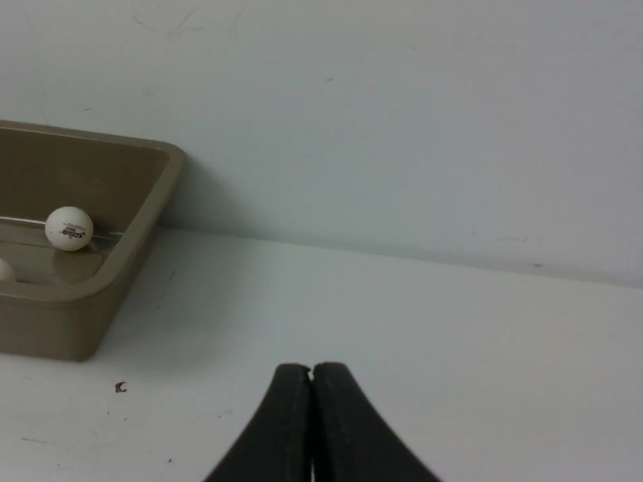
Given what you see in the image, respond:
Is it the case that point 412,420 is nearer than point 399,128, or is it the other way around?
point 412,420

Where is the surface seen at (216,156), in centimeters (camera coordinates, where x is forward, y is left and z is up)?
(55.5, 9.7, 7.8)

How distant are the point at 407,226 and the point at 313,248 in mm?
93

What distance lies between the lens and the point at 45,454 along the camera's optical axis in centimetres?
37.9

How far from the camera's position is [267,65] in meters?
0.502

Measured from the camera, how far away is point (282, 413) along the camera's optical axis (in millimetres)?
93

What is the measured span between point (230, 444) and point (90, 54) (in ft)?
1.107

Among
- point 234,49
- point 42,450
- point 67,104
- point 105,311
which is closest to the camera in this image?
point 42,450

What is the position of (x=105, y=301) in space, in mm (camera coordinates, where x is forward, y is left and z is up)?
(421, 152, -43)

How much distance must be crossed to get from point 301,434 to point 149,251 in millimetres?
499

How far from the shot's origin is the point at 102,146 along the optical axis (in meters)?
0.535

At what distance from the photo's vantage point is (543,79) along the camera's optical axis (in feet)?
1.628

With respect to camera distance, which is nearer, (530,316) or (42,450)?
(42,450)

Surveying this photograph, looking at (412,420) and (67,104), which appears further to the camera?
(67,104)

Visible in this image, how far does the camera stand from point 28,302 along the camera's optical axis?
36.3 centimetres

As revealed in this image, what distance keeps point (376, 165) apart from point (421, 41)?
0.372 feet

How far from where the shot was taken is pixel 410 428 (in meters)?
0.431

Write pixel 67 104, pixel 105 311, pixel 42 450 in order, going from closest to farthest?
pixel 42 450
pixel 105 311
pixel 67 104

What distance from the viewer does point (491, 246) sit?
592 mm

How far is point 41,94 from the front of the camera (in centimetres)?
52.9

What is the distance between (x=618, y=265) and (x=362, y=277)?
0.246 m

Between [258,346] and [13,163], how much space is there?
287 mm

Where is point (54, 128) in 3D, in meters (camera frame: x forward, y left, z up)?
(0.542, 0.241, 0.102)
